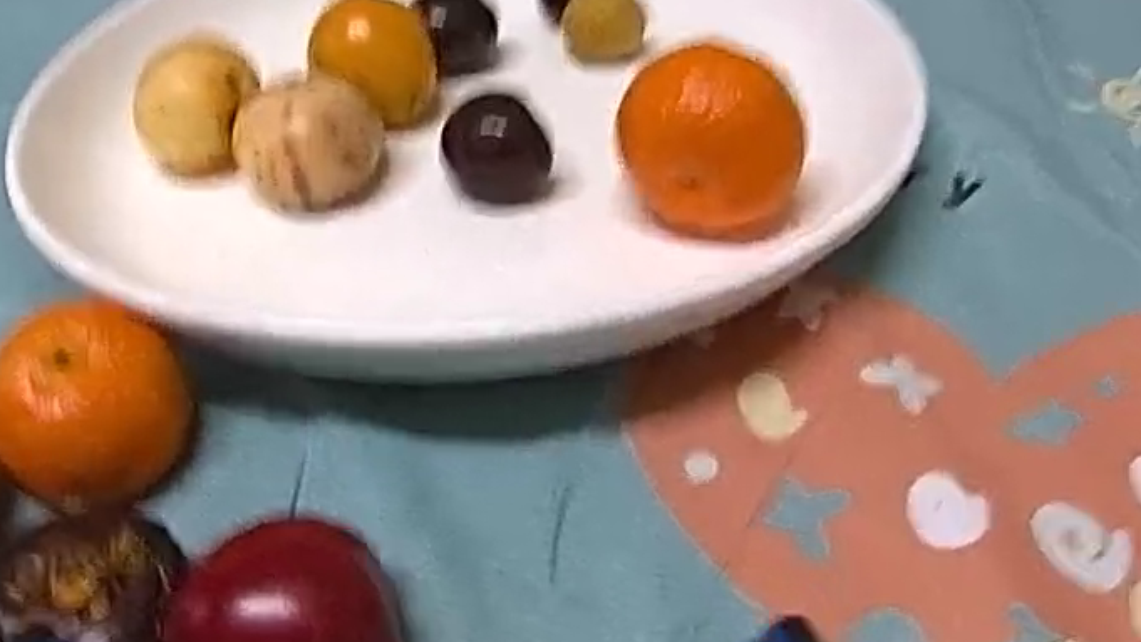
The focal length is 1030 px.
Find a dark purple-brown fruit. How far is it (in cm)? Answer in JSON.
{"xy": [495, 143], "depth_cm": 25.4}
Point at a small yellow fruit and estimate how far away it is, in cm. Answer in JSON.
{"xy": [196, 82], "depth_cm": 27.5}
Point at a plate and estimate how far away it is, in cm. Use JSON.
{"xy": [401, 287], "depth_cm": 24.8}
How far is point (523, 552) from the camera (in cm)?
19.1
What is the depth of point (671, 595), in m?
0.180
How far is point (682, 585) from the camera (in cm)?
18.1
